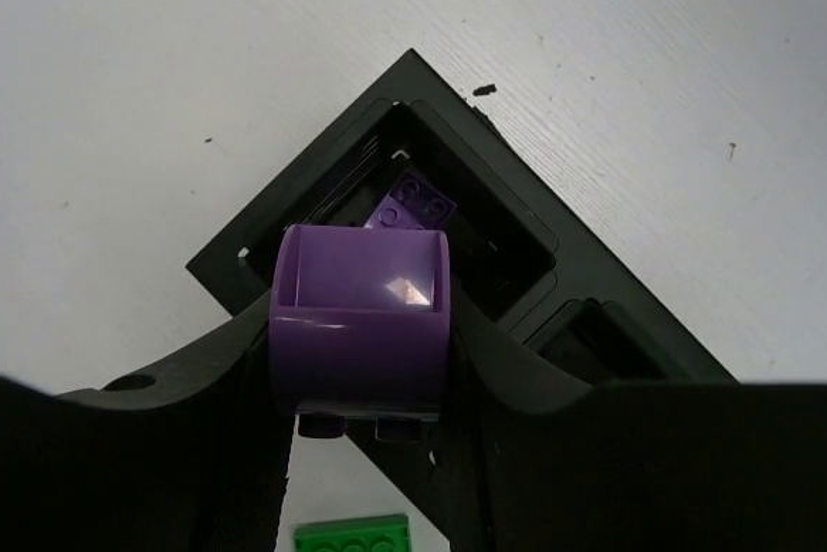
From the fingertips, the distance to the purple lego at (359, 300) comes to 1.4 inches.
